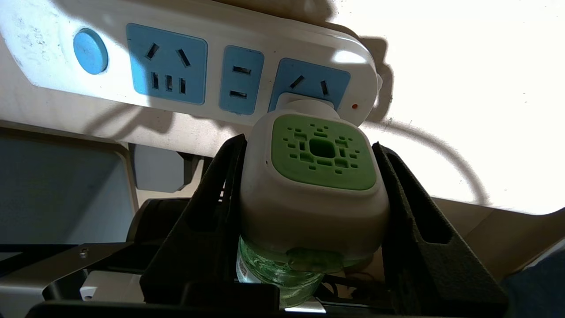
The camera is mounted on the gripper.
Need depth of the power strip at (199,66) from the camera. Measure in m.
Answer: 0.125 m
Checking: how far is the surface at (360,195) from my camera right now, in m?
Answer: 0.081 m
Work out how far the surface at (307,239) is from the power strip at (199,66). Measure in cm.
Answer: 8.9 cm
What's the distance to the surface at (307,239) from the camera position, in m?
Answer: 0.080 m
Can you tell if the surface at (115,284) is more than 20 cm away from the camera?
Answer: yes
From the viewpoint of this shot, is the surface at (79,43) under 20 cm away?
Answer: yes
